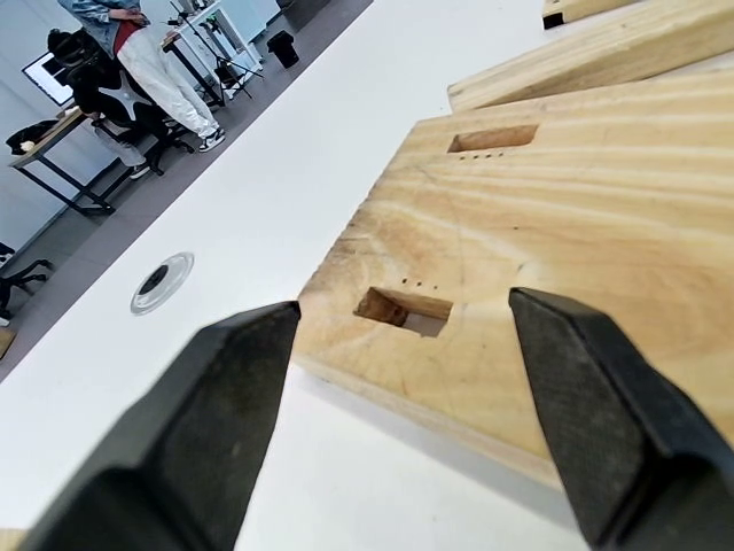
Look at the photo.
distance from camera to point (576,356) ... 64 millimeters
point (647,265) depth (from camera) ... 95 millimeters
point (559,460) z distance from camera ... 71 millimeters
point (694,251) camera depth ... 91 millimeters
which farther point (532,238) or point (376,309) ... point (376,309)
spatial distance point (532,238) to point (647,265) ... 33 millimeters
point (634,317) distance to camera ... 89 millimeters
